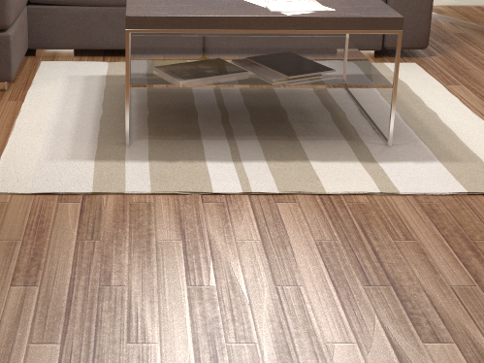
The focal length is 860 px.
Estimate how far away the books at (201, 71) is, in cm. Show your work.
Opposite edges: (157, 76), (244, 69)
True size ≈ 37.6 cm
Size in pixels = √((244 − 157)² + (76 − 69)²) = 87 px
Distance = focal length × true size / size in pixels = 860 × 37.6 / 87 = 371.7 cm
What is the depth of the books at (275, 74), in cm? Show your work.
Opposite edges: (235, 61), (329, 71)
True size ≈ 41.4 cm
Size in pixels = √((329 − 235)² + (71 − 61)²) = 95 px
Distance = focal length × true size / size in pixels = 860 × 41.4 / 95 = 374.8 cm
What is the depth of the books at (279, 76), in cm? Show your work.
Opposite edges: (241, 67), (329, 68)
True size ≈ 38.3 cm
Size in pixels = √((329 − 241)² + (68 − 67)²) = 88 px
Distance = focal length × true size / size in pixels = 860 × 38.3 / 88 = 374.3 cm
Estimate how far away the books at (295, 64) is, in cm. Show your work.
Opposite edges: (246, 58), (332, 70)
True size ≈ 38.0 cm
Size in pixels = √((332 − 246)² + (70 − 58)²) = 87 px
Distance = focal length × true size / size in pixels = 860 × 38.0 / 87 = 375.6 cm
